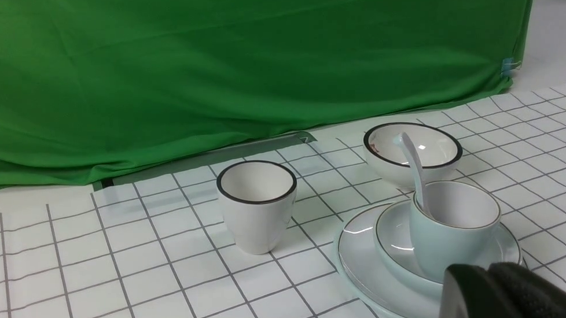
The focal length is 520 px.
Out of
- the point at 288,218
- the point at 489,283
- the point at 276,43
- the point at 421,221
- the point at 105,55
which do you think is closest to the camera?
the point at 489,283

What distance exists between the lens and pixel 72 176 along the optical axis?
61.9cm

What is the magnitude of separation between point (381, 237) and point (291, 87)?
0.997 ft

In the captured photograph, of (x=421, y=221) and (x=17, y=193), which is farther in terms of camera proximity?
(x=17, y=193)

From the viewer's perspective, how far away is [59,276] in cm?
48.5

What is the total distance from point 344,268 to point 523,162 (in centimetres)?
35.1

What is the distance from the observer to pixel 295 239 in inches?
21.29

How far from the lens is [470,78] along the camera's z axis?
85.4 centimetres

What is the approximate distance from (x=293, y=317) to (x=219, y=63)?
34.3 centimetres

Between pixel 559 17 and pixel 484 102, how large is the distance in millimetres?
646

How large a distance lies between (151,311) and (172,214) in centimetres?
13.9

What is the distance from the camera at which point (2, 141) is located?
0.591 m

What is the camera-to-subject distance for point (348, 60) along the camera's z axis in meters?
0.739

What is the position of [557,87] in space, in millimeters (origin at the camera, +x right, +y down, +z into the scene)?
(481, -125, 924)

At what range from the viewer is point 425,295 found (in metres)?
0.439

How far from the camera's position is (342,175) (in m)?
0.652

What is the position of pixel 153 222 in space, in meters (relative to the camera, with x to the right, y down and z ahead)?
(-0.138, 0.068, 0.557)

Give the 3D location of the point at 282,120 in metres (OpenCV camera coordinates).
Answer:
(-0.001, -0.054, 0.727)

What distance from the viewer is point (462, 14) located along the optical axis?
79.1 cm

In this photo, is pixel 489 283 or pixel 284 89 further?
pixel 284 89

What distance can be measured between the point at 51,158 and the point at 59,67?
0.357 feet

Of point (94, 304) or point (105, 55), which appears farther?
point (105, 55)

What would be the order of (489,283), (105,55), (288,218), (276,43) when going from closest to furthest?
(489,283)
(288,218)
(105,55)
(276,43)
